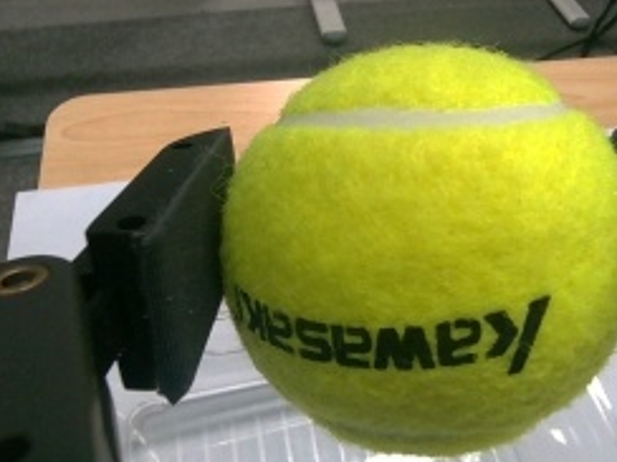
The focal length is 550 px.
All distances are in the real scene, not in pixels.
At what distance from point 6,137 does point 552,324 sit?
137.2cm

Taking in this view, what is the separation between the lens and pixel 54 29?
154.5cm

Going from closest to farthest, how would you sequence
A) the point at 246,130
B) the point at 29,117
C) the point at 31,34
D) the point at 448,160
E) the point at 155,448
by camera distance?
the point at 448,160
the point at 155,448
the point at 246,130
the point at 29,117
the point at 31,34

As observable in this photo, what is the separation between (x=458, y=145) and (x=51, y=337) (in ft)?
0.180

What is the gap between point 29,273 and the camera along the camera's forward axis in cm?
8.1

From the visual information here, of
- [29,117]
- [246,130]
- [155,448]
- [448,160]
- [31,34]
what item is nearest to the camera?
[448,160]

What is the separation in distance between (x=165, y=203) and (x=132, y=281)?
0.042 ft

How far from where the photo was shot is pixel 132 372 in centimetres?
8.9

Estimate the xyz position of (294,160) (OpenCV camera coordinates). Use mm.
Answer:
(-2, -10, 81)

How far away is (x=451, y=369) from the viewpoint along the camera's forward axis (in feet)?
0.250

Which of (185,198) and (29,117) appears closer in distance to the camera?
(185,198)

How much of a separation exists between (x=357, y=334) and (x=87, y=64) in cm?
156.0

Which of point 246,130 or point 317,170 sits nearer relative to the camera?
point 317,170

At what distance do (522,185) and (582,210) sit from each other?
1.1 centimetres

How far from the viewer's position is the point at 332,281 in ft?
0.251

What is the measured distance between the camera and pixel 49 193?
311 mm

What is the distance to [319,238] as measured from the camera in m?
0.077

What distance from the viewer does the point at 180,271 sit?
3.45 inches

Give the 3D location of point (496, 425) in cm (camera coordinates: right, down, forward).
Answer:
(2.9, 3.0, 8.2)

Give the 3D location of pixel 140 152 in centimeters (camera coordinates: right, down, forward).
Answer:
(-10.4, -5.0, 36.1)

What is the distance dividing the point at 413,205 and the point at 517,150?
0.054ft

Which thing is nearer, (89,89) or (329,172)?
(329,172)

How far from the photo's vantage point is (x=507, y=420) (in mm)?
82
